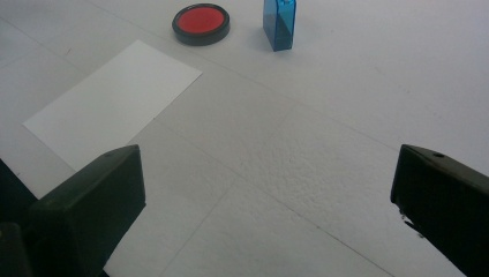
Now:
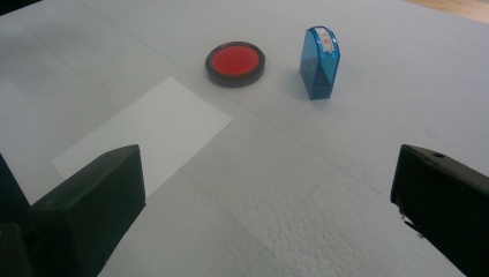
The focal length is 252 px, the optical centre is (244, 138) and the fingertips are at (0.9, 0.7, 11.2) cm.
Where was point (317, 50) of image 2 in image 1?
[275, 3]
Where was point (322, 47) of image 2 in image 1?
out of view
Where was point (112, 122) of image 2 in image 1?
[82, 85]
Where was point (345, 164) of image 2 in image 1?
[307, 101]
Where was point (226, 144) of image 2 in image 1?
[197, 94]
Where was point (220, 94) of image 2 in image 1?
[189, 52]
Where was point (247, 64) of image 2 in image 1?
[212, 22]
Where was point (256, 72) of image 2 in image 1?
[222, 29]
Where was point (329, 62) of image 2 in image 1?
[286, 10]
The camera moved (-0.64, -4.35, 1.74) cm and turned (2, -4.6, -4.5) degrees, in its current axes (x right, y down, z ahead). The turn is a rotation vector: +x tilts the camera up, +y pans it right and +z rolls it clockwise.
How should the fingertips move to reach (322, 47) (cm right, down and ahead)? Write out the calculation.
In image 1: out of view, so can't triangulate
Depth by eye: about 22.4 cm
Right of the camera = (x - centre x) * depth / focal length = (322 - 244) * 22.4 / 252 = 6.9 cm
Down from the camera = (y - centre y) * depth / focal length = (47 - 138) * 22.4 / 252 = -8.1 cm
From the fingertips = (right, down, depth) - fingertips = (6.9, -8.1, 22.4) - (0.9, 0.7, 11.2) = (6.0, -8.8, 11.2) cm
If I closed now, would that point be between the fingertips? no
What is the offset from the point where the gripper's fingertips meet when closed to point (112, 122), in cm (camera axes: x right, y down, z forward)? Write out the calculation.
In image 1: (82, 85)
Lens distortion: small
Corrected for the turn = (82, 85) rotated by (-2, 4.6, 4.5) degrees = (114, 85)
Parallax in y = 85 - 122 = -37 px
Pixels from centre = 85 - 138 = -53 px
Depth = (focal length * move down - pixels from centre * move ahead) / parallax = (252 * (-4.35) - (-53) * 1.74) / (-37) = (-1096.2 - (-92.22)) / (-37) = -1003.98 / (-37) = 27.1 cm
Right of the camera = (x - centre x) * depth / focal length = (112 - 244) * 27.1 / 252 = -14.2 cm
Down from the camera = (y - centre y) * depth / focal length = (122 - 138) * 27.1 / 252 = -1.7 cm
From the fingertips = (right, down, depth) - fingertips = (-14.2, -1.7, 27.1) - (0.9, 0.7, 11.2) = (-15.1, -2.4, 15.9) cm
If I closed now, would that point be between the fingertips? no
